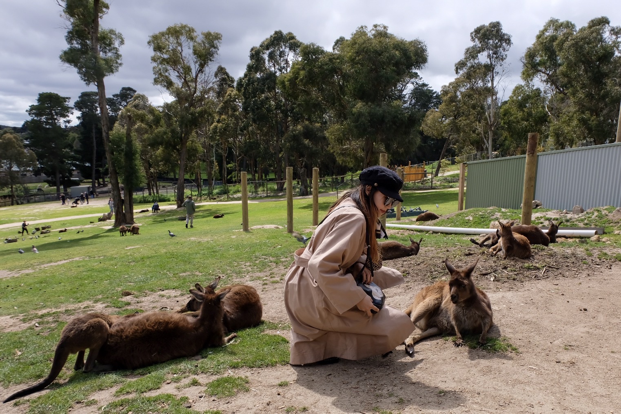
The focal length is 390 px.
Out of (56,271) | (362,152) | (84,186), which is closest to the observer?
(56,271)

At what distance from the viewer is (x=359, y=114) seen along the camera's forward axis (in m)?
33.6

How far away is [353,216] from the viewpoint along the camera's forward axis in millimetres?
3633

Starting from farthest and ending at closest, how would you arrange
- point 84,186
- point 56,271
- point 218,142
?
point 84,186, point 218,142, point 56,271

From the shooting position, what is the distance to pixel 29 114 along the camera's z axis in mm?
68312

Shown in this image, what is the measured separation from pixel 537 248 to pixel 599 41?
107ft

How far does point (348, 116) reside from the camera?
35062 millimetres

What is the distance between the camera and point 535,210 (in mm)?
15633

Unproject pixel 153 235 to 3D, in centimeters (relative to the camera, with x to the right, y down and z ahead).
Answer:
(-808, 148, 2009)

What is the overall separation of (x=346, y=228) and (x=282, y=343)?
7.76 ft

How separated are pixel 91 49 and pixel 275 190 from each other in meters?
24.6

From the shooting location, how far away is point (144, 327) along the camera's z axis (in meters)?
4.96

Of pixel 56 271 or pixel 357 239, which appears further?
pixel 56 271

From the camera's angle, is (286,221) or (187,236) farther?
(286,221)

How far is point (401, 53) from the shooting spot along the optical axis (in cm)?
3550

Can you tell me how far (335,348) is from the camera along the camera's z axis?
4.14 metres

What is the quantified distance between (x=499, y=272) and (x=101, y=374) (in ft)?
21.0

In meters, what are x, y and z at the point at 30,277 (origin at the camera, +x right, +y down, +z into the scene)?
(-7.83, 1.96, 10.95)

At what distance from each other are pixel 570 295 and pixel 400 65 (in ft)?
108

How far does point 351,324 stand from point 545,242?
734cm

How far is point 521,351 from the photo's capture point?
14.2 ft

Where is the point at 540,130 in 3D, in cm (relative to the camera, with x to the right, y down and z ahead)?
(2294, -768, 3903)

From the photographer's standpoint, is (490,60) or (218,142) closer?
(490,60)
